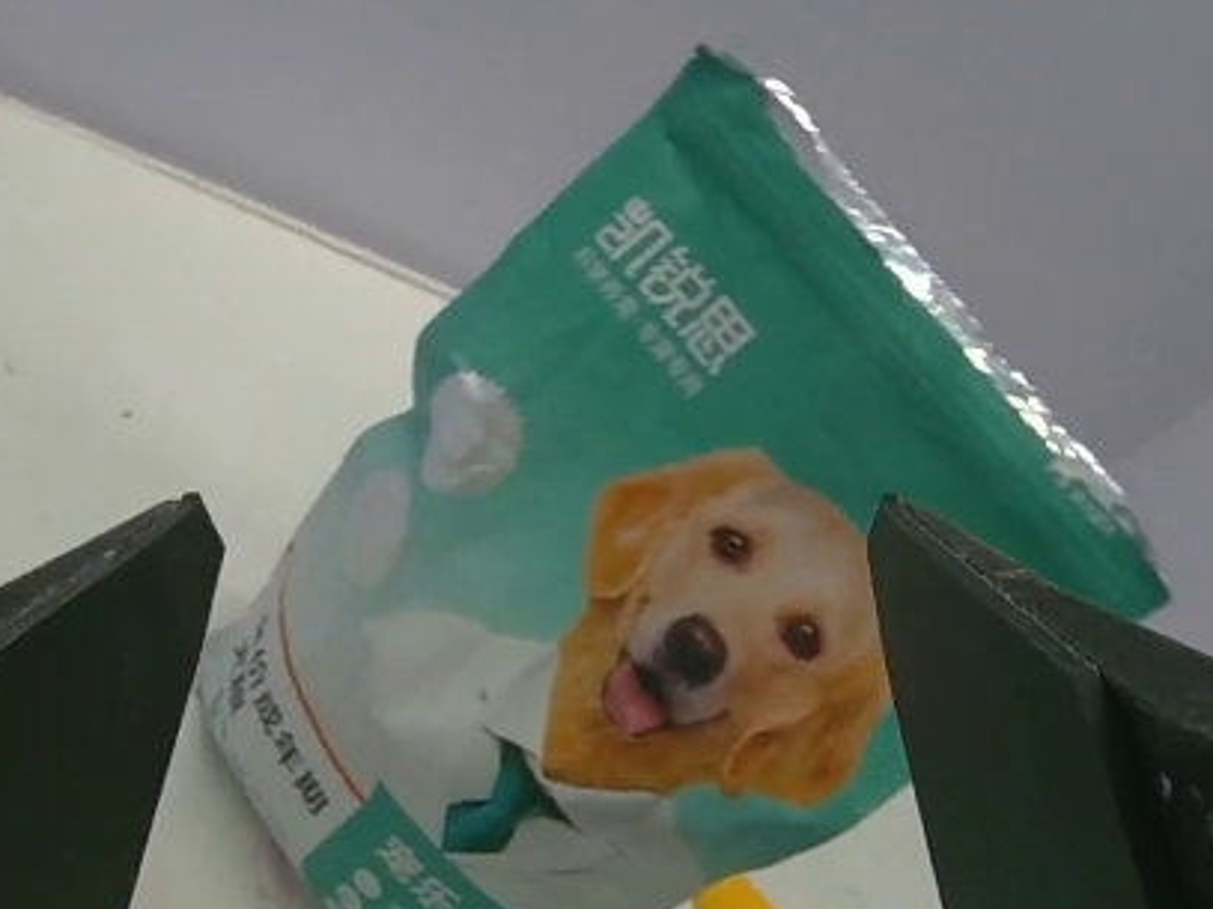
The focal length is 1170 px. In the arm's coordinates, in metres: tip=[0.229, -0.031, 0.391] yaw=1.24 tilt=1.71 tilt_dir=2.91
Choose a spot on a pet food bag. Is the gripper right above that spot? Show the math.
Pet food bag: at (552, 678)
Going straight down, the gripper lands: below the picture
Offset right in the picture ≈ 0.122 m
Offset up in the picture ≈ 0.134 m
Picture right, in the arm's axes = (cos(yaw), sin(yaw)) = (cos(1.24), sin(1.24)) = (0.325, 0.946)
Picture up, in the arm's axes = (-sin(yaw), cos(yaw)) = (-0.946, 0.325)
Move = offset right × picture right + offset up × picture up = 0.122 × (0.325, 0.946) + 0.134 × (-0.946, 0.325) = (-0.087, 0.159) m
New position = tip + move = (0.229, -0.031) + (-0.087, 0.159) = (0.142, 0.128) m
Distance to move = √((-0.087)² + 0.159²) = 0.181 m
Lined up (within 0.02 m)? 0.181 ≥ 0.02, so no
